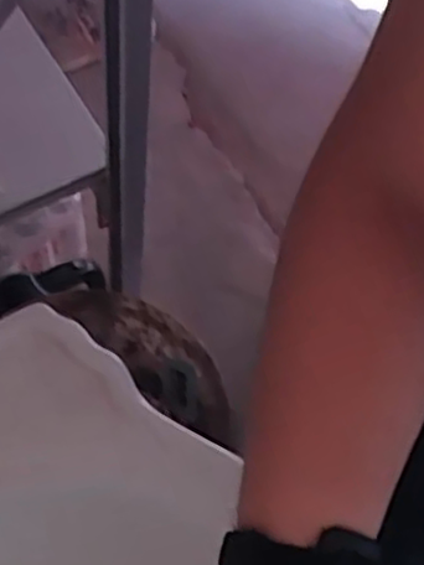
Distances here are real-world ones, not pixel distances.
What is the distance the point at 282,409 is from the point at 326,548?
0.05m

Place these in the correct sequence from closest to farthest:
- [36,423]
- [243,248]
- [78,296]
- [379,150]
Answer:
[379,150]
[36,423]
[78,296]
[243,248]

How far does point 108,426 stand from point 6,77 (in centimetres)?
69.1

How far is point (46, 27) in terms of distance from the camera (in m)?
1.49

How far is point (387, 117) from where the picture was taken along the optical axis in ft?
0.98

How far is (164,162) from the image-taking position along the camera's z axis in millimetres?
1482

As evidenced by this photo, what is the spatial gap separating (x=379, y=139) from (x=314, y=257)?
0.05 m

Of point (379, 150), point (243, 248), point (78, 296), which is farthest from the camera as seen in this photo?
point (243, 248)

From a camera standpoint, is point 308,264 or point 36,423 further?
point 36,423

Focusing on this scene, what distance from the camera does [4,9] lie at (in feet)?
2.05

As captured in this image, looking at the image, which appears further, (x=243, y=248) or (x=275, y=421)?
(x=243, y=248)

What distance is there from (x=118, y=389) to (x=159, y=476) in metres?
0.06

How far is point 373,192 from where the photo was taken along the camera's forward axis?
12.04 inches

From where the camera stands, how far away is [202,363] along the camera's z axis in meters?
0.98

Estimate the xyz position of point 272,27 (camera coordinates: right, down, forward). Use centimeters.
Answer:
(11.0, -47.7, 170.7)

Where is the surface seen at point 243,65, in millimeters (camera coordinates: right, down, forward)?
(56, -401, 1667)

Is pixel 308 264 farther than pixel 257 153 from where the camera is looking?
No

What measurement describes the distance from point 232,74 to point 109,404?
48.67 inches

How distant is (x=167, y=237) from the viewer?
60.70 inches

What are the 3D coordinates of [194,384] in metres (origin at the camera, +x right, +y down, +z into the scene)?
(-0.023, 0.129, 1.062)

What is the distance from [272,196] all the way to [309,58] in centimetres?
35.0

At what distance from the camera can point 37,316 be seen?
20.69 inches

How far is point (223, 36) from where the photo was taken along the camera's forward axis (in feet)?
5.43
